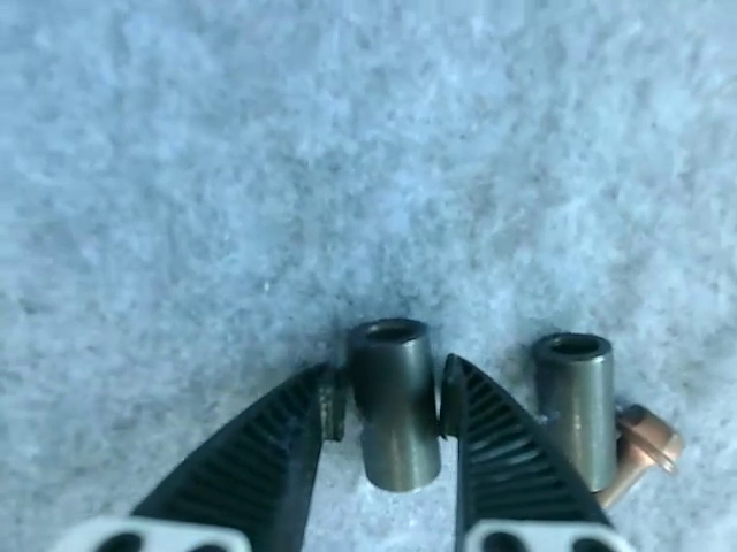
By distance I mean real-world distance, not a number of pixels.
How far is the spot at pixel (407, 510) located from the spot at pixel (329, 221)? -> Roughly 3.0 in.
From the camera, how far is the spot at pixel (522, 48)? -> Roughly 4.5 in.
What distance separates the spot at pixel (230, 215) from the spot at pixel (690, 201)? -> Roughly 4.5 in.
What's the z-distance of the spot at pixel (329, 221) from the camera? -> Roughly 4.4 in.
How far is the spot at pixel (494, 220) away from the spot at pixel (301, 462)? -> Roughly 2.7 in.
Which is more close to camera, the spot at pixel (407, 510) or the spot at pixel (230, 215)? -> The spot at pixel (230, 215).
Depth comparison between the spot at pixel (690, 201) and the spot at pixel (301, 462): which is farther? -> The spot at pixel (690, 201).
